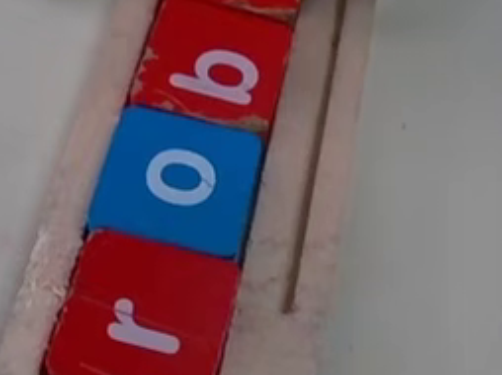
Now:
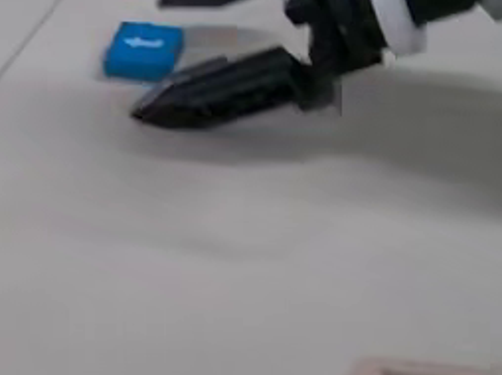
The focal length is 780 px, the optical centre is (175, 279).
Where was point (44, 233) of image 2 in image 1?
out of view
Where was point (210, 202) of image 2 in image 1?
out of view
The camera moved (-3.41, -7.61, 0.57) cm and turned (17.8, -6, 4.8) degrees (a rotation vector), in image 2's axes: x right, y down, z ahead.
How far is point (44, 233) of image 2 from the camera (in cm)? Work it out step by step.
In image 1: out of view, so can't triangulate
Depth by eye ≈ 27.6 cm
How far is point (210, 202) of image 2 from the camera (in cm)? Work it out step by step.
In image 1: out of view, so can't triangulate
Depth by eye ≈ 28.2 cm
